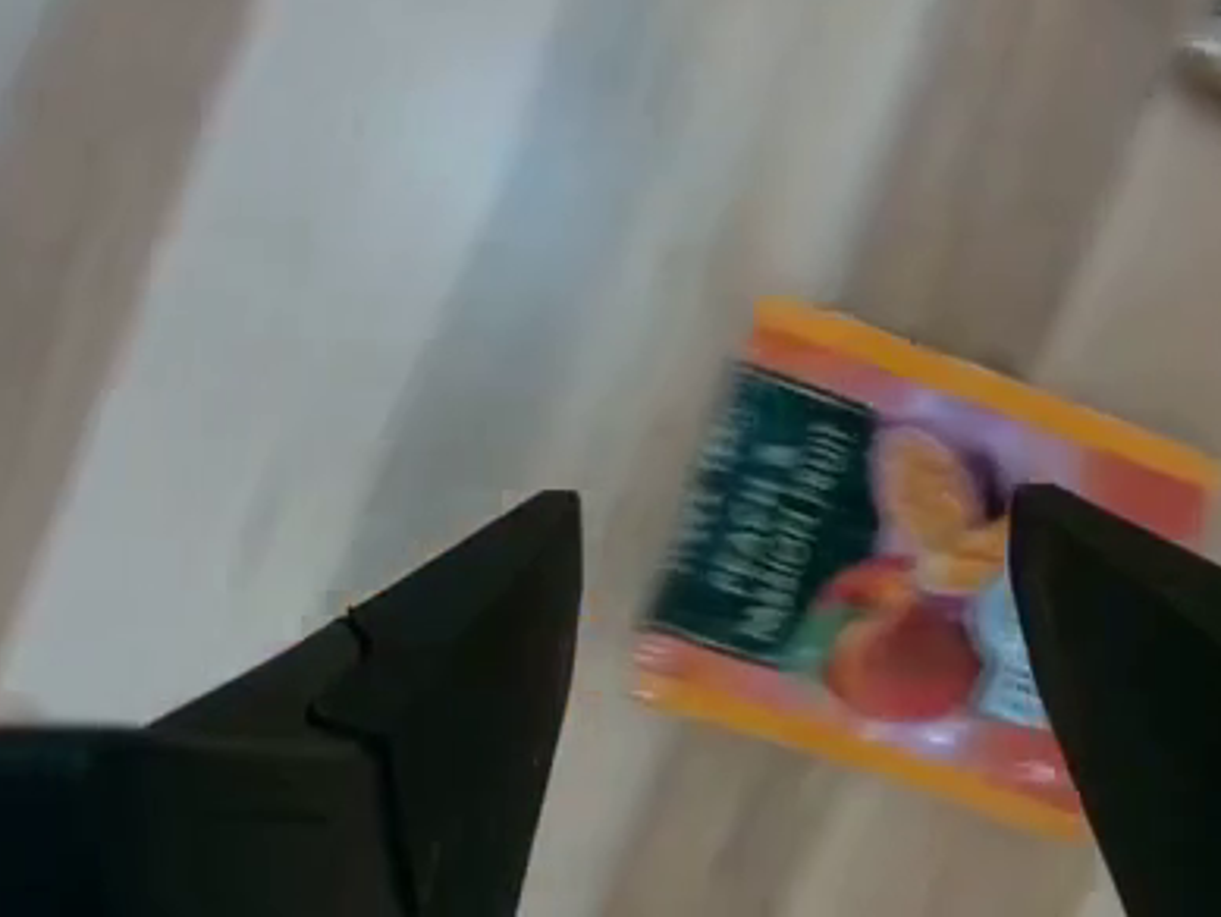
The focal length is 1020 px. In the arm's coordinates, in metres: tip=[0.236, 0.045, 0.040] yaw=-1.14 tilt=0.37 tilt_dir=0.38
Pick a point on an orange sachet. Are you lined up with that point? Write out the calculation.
Orange sachet: at (918, 560)
Spot straight below the gripper: (770, 491)
Offset right in the picture ≈ 0.024 m
Offset up in the picture ≈ -0.011 m
Picture right, in the arm's axes = (cos(yaw), sin(yaw)) = (cos(-1.14), sin(-1.14)) = (0.418, -0.909)
Picture up, in the arm's axes = (-sin(yaw), cos(yaw)) = (0.909, 0.418)
Move = offset right · picture right + offset up · picture up = 0.024 · (0.418, -0.909) + (-0.011) · (0.909, 0.418) = (0.000, -0.026) m
New position = tip + move = (0.236, 0.045) + (0.000, -0.026) = (0.236, 0.019) m
Distance to move = √(0.000² + (-0.026)²) = 0.026 m
Lined up (within 0.02 m)? 0.026 ≥ 0.02, so no
